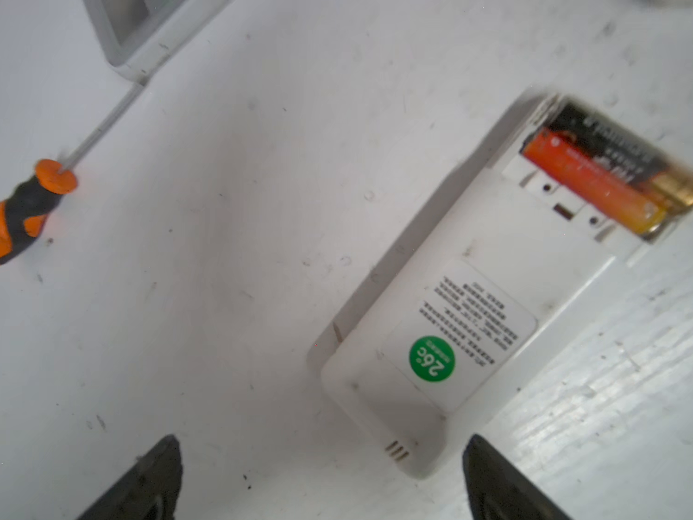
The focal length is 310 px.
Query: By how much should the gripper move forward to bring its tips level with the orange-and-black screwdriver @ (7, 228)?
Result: 11.1 centimeters
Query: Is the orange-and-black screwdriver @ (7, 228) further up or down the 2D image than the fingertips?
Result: Up
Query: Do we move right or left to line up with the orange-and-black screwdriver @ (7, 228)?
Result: Left
